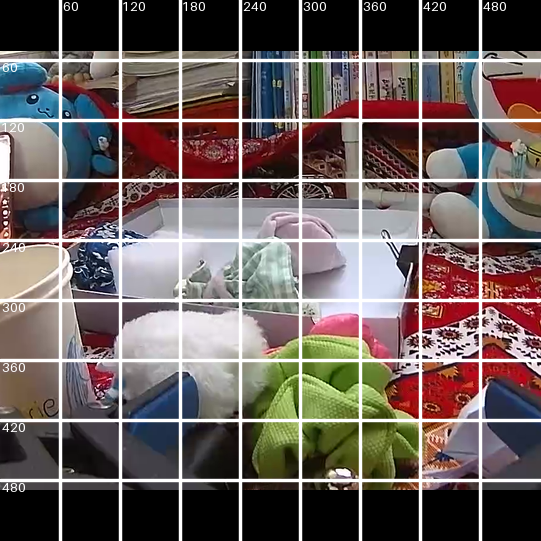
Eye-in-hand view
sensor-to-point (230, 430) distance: 172 mm
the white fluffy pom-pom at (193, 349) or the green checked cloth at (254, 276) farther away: the green checked cloth
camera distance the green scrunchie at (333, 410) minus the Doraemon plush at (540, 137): -163 mm
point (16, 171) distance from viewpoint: 533 mm
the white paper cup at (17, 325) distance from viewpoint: 165 mm
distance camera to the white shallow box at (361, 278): 349 mm
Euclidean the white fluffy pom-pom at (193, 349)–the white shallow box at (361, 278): 202 mm
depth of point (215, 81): 554 mm
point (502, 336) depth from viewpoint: 254 mm
